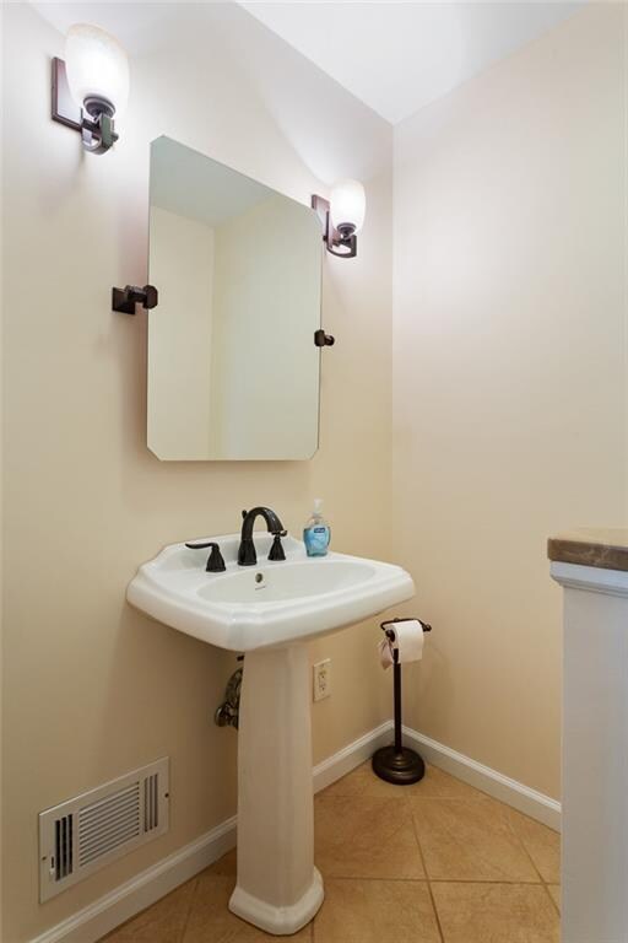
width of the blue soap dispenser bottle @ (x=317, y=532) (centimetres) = 7.7
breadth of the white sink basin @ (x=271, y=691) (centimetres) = 57.8
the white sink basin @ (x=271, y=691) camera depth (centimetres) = 133.9
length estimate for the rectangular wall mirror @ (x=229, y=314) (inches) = 32.7
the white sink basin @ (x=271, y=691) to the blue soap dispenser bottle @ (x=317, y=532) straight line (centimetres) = 45.9
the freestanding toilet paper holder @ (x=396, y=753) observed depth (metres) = 1.948
